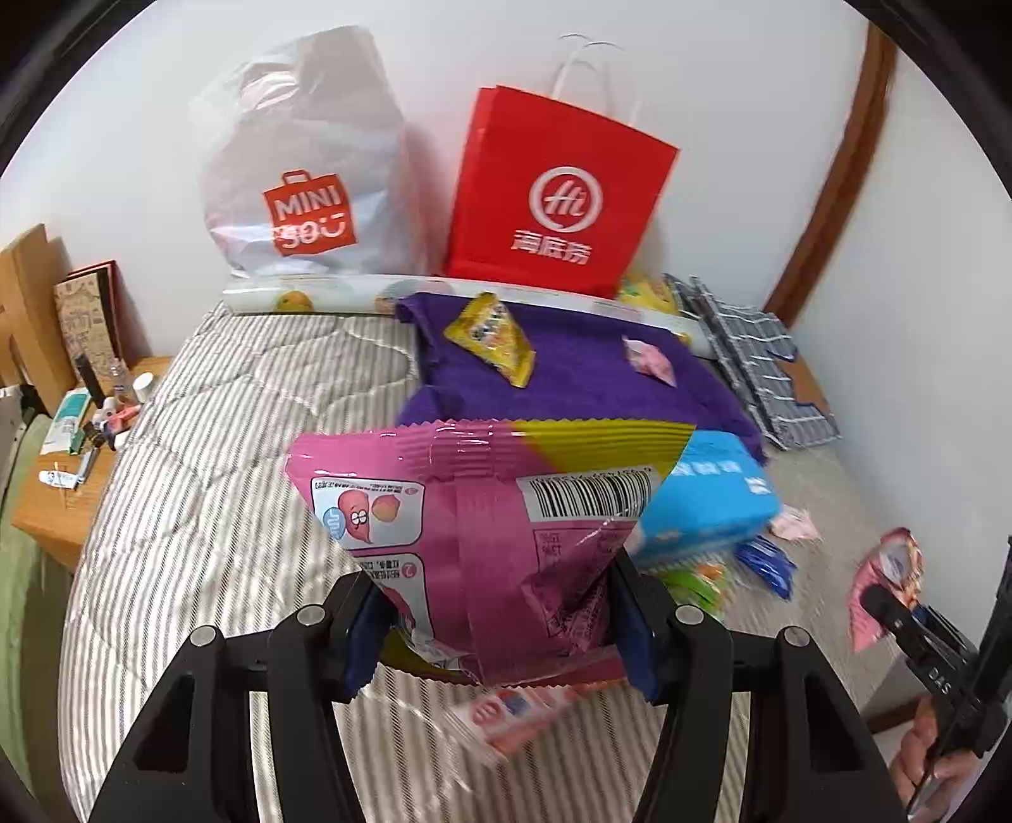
What horizontal direction, left or right, takes the blue package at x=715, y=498 to the white Miniso plastic bag at x=300, y=135 in this picture?
Answer: left
Measured from the camera, is the yellow snack packet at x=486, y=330 farther or closer than the blue package?
Answer: farther
Keeping the yellow snack packet where it is, which way must the blue package be moved to reach it, right or left?
Answer: left
in the image, relative to the white Miniso plastic bag at x=300, y=135, is the purple cloth at x=585, y=378 left or right?
Answer: right
Would carrying the purple cloth at x=585, y=378 to the blue package move it farther from the camera or closer to the camera?
Answer: closer
is the yellow snack packet too wide for a gripper opening of 30 millimeters? Yes or no?
Answer: yes
